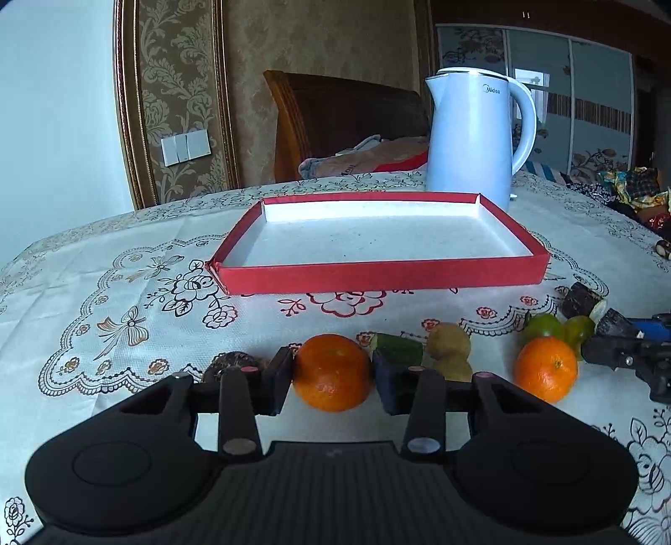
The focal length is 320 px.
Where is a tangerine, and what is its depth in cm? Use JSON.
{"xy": [331, 367], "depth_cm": 13.5}
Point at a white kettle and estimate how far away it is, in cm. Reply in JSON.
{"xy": [472, 157], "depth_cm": 41.2}
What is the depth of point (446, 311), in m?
0.246
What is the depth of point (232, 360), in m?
0.179
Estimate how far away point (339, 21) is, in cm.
131.7
